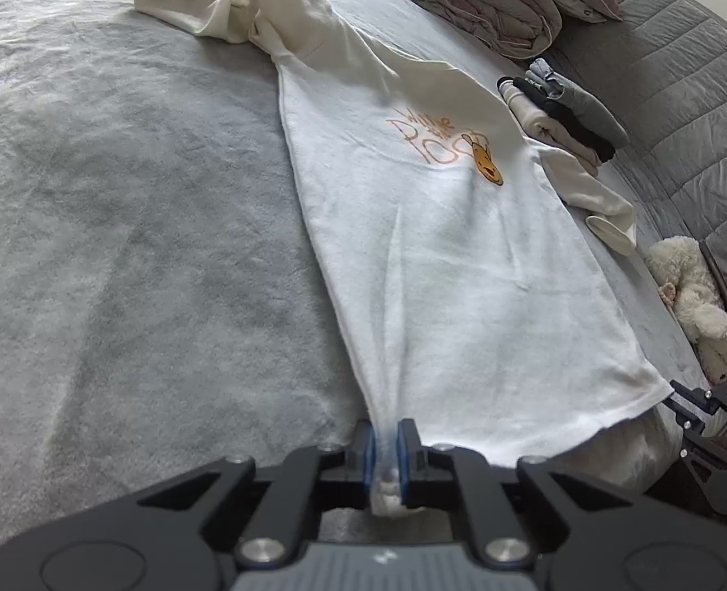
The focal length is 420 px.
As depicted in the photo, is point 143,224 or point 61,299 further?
point 143,224

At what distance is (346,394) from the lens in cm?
17.0

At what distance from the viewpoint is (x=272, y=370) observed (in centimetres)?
15.8

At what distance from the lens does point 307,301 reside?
0.613 feet

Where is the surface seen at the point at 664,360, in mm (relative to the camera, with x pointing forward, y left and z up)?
(417, -372, -74)

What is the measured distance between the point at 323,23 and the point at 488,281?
0.266 meters

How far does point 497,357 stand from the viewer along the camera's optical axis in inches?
9.10

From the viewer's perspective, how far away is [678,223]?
76.6 centimetres

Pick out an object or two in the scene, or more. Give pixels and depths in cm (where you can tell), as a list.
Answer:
- grey bed [110, 227]: 15.3 cm
- quilted grey headboard [725, 119]

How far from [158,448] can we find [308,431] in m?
0.057

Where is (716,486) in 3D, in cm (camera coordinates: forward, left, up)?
(23.0, -29.8, -15.5)

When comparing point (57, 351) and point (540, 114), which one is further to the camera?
point (540, 114)

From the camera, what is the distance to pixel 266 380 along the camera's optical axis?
155mm

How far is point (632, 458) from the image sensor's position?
0.264 meters

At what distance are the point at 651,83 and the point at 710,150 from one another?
0.914 ft

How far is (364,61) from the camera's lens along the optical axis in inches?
13.79

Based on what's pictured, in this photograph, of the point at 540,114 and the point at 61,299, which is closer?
the point at 61,299

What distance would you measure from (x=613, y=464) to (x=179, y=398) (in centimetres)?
28.0
